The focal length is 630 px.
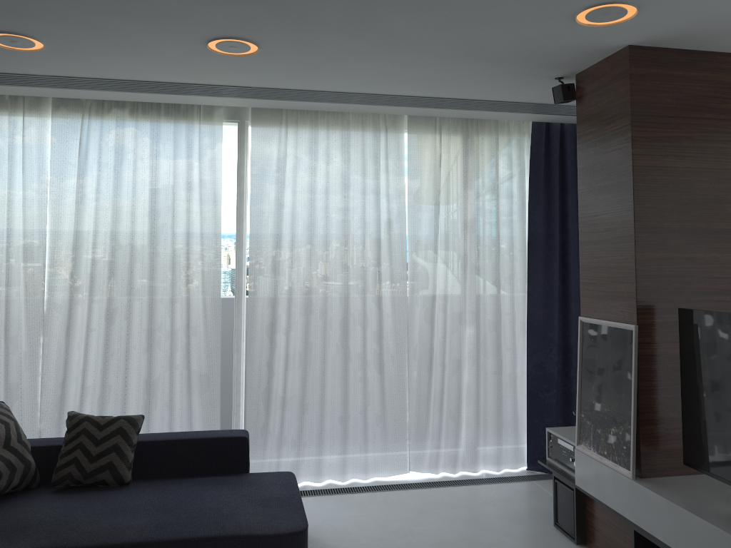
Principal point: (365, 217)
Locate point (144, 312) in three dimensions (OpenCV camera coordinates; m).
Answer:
(-1.47, 0.63, 4.20)

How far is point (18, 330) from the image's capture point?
4036 millimetres

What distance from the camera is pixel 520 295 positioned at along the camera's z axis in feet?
15.3

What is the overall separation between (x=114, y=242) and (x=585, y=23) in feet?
10.2

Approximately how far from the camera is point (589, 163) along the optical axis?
133 inches

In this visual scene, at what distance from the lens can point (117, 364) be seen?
13.6 ft

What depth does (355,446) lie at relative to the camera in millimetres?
4359

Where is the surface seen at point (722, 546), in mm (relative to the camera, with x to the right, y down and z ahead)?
(1326, 1222, 2344)

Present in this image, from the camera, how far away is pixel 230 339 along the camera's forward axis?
4374 millimetres

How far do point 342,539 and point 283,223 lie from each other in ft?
6.54

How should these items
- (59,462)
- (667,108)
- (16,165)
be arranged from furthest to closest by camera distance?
1. (16,165)
2. (59,462)
3. (667,108)

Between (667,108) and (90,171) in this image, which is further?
(90,171)

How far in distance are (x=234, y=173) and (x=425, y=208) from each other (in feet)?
4.58

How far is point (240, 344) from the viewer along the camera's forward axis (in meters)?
4.35

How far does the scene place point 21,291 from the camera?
4060mm

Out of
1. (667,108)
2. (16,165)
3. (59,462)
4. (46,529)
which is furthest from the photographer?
(16,165)

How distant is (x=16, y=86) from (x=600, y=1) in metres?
3.31

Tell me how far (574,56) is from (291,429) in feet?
9.70

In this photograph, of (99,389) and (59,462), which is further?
(99,389)

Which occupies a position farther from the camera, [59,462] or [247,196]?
[247,196]

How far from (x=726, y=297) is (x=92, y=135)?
3868 mm

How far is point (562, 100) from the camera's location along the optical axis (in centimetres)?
357

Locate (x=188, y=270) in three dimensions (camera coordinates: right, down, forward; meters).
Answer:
(-1.18, 0.35, 4.20)
